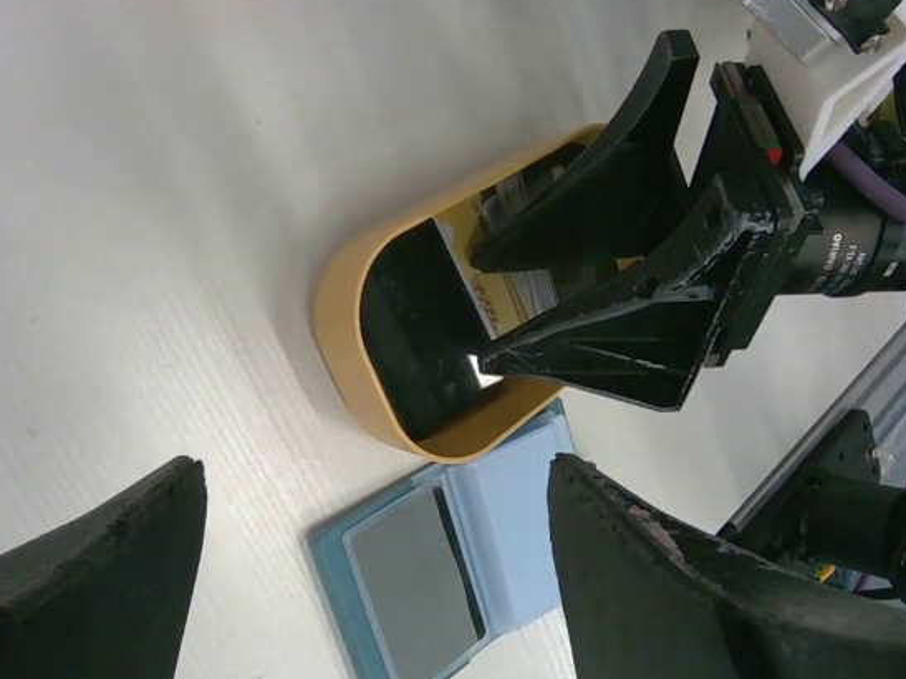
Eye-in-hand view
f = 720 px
Query: Is the tray near (340, 298) located on the left relative to the gripper in this image?
Result: Yes.
Query: What forward advance puts the fingertips level with the tray near (340, 298)? No need to be exact. Use a full sentence.
Result: Ignoring sideways offset, the tray near (340, 298) is ahead of the fingertips along the gripper's axis by 5 inches.
